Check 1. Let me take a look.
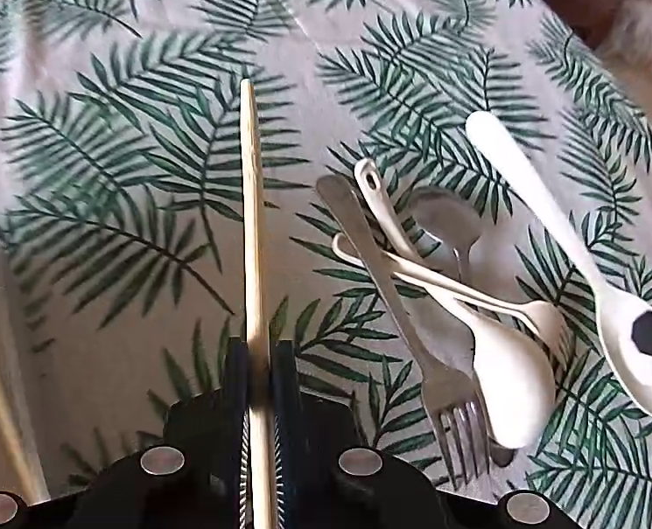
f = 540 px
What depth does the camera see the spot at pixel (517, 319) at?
26.7 cm.
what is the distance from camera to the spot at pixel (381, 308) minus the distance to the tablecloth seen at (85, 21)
-6.0 cm.
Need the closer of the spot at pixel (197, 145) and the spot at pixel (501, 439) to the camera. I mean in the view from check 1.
The spot at pixel (501, 439).
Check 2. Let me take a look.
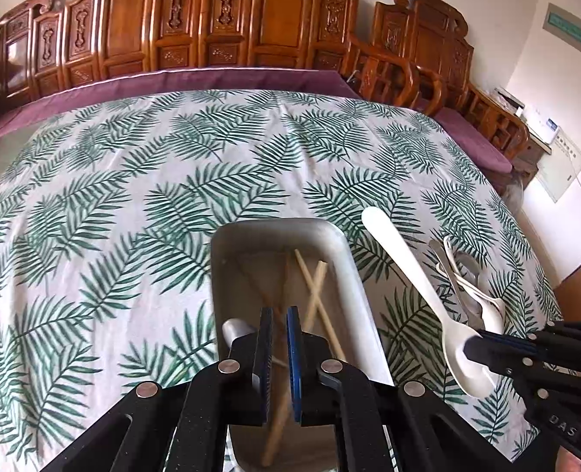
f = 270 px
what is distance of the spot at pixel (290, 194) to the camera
34.7 cm.
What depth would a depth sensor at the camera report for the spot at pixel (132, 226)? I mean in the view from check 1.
26.0 cm.
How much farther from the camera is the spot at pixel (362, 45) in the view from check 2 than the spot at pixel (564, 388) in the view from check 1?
62.5 cm.
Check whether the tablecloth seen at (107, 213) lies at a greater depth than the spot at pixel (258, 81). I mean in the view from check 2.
No.
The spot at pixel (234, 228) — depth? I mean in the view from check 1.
27.3 cm.
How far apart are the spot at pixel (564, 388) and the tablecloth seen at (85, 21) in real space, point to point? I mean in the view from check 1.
39.2 cm.
